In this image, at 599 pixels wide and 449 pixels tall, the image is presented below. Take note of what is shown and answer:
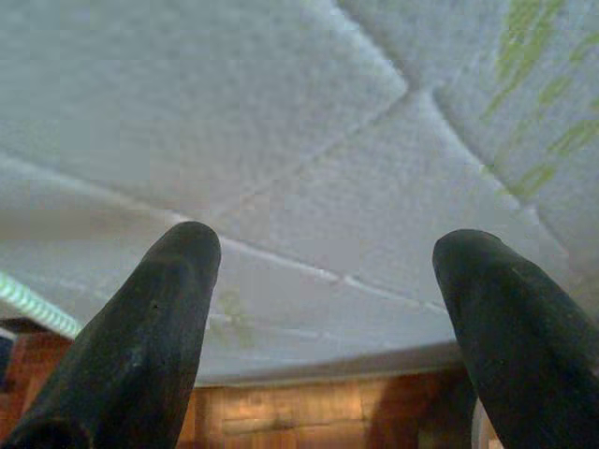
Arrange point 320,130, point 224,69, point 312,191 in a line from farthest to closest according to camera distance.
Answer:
1. point 312,191
2. point 320,130
3. point 224,69

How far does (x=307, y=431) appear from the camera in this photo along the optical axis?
65.7 cm

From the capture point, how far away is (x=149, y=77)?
3.60 inches

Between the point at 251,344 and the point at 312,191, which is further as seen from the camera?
the point at 251,344

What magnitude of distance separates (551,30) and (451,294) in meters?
0.068

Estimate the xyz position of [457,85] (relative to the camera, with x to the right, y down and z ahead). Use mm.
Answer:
(42, -38, 103)

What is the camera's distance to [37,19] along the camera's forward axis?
77mm

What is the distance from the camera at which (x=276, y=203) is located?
14.3 cm

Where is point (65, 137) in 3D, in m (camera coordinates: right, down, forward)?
(-0.066, -0.024, 0.106)

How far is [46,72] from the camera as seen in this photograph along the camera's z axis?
0.088 meters

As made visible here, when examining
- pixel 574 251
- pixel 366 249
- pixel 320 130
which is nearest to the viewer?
pixel 320 130

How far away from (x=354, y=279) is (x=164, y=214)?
0.380 ft

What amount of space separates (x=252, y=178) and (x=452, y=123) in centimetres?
6.5

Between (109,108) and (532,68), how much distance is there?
0.112 m

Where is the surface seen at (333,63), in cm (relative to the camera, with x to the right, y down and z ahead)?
(0.8, -4.0, 9.4)

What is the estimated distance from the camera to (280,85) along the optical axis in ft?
0.320

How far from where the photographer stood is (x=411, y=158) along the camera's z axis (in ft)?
0.419

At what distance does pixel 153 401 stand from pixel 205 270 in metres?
0.033

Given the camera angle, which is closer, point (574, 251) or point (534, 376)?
point (534, 376)

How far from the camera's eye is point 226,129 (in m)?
0.109

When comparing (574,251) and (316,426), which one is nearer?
(574,251)

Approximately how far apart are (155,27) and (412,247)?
0.148m

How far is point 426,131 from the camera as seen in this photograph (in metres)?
0.117
